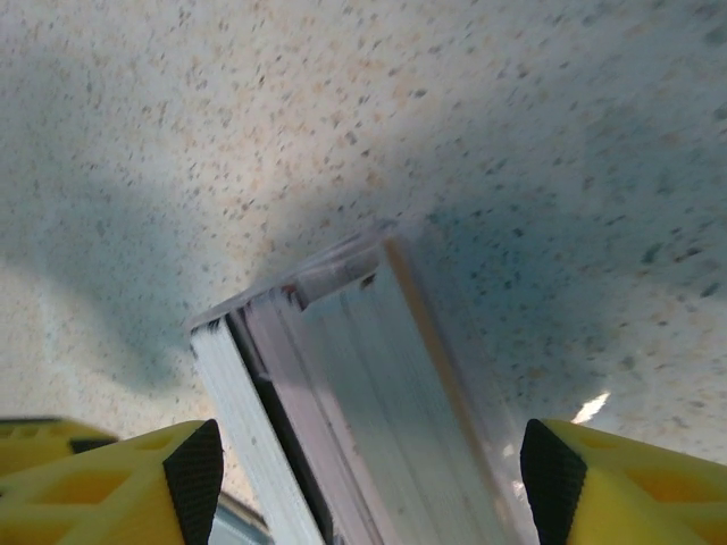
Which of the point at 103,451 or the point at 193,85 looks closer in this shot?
the point at 103,451

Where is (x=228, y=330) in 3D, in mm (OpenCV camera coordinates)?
(-37, 15, 120)

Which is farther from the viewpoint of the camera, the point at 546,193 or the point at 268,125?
the point at 268,125

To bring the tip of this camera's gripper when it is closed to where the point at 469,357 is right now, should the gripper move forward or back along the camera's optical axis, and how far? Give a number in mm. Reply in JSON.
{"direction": "forward", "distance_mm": 58}

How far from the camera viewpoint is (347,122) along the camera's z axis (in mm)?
153

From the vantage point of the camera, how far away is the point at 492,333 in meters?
0.145

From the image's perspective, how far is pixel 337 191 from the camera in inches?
6.36

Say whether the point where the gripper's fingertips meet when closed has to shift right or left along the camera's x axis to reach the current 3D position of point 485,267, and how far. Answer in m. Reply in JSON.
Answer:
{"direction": "right", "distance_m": 0.037}

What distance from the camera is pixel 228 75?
0.174 metres

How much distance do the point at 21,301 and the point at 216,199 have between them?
0.222 metres

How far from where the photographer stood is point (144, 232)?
22.4 cm

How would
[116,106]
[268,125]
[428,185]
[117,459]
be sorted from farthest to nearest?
[116,106] > [268,125] > [428,185] > [117,459]

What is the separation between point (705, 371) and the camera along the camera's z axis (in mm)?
118

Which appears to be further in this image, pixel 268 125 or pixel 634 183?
pixel 268 125

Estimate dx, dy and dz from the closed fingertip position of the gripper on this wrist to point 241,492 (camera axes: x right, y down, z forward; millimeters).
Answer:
(-67, 79, 141)

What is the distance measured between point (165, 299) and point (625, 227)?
0.675ft

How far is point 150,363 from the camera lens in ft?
0.815

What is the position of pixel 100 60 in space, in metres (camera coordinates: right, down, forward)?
(-0.126, -0.103, 0.210)

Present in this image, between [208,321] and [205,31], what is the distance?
0.121m

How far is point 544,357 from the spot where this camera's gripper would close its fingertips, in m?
0.072

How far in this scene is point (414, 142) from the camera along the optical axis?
143 mm

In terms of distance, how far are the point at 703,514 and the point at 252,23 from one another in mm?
184

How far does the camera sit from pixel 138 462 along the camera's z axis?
0.072 metres

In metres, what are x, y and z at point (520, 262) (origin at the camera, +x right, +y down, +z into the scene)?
(0.047, -0.004, 0.135)

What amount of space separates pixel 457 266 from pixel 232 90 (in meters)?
0.112

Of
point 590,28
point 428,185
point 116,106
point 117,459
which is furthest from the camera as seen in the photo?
point 116,106

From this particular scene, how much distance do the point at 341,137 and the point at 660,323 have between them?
11.4 centimetres
